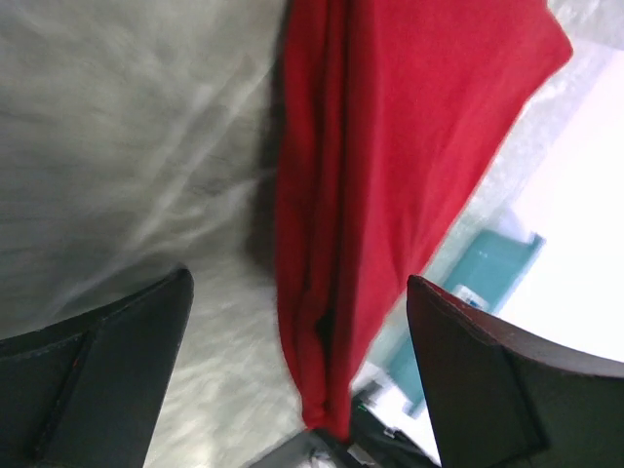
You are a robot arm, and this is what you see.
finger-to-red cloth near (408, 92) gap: 91 mm
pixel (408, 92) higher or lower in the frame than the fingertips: higher
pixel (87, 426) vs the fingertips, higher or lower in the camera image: lower
